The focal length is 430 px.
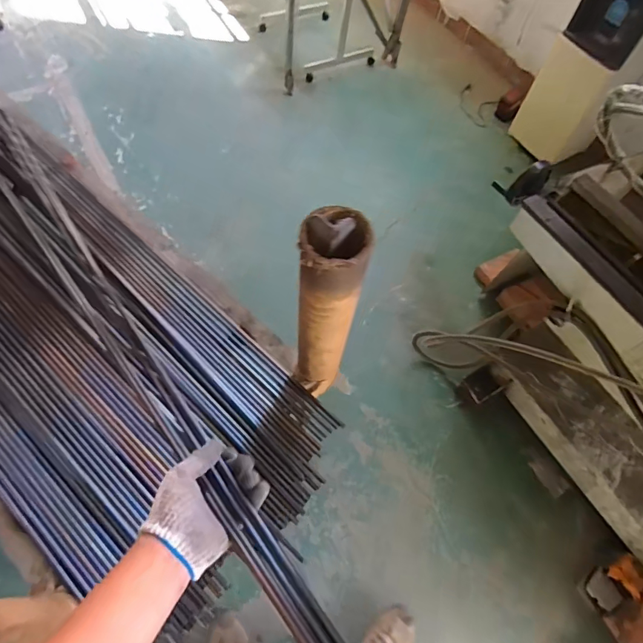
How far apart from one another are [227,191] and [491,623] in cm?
191.9

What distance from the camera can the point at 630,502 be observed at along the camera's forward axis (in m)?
1.243

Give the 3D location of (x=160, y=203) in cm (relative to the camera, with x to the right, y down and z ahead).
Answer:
(-70.7, -51.9, 188.9)

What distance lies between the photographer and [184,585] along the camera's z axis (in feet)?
1.451

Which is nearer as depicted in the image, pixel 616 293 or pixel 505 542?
pixel 616 293

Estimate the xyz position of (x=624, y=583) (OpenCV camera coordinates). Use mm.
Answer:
(869, 751, 1237)

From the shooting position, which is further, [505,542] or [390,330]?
[390,330]

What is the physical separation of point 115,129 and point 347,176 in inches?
45.31

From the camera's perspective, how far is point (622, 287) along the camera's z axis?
3.760 ft

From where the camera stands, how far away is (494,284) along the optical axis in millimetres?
1738

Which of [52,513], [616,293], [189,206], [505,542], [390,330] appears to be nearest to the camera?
[52,513]

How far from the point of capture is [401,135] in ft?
7.891

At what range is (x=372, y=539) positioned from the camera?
129.7 centimetres

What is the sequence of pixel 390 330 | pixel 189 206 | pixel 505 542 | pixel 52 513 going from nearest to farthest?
pixel 52 513, pixel 505 542, pixel 390 330, pixel 189 206

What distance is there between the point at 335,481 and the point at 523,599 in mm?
625

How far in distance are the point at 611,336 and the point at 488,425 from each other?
19.37 inches

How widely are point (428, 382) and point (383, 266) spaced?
752mm

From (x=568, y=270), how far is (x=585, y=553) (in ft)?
2.786

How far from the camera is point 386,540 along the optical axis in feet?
4.262

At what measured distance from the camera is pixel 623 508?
49.60 inches

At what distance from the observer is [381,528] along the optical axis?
1.312 metres

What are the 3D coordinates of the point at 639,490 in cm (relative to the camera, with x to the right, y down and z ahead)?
(90.5, 47.9, 122.6)

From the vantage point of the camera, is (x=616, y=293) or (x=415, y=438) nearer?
(x=616, y=293)
